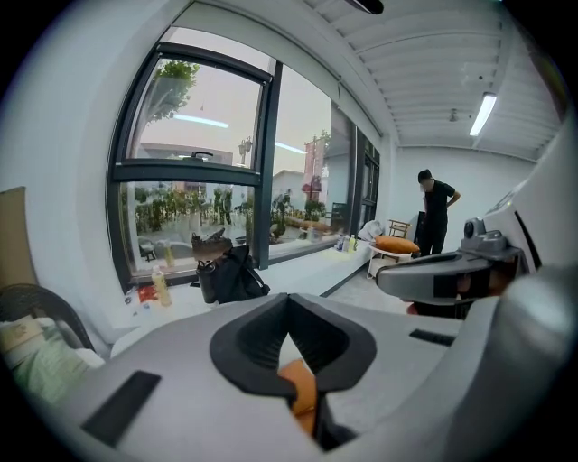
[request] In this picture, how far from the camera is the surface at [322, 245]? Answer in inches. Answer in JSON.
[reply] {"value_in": 61}
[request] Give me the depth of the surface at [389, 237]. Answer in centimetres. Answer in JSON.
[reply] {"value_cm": 156}
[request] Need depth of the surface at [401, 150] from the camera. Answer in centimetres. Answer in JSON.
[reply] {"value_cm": 258}
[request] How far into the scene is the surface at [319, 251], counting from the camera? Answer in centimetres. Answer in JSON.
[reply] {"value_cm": 151}
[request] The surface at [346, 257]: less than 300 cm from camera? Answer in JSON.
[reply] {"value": true}
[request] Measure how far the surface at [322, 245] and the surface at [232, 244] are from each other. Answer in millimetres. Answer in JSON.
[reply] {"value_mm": 1011}
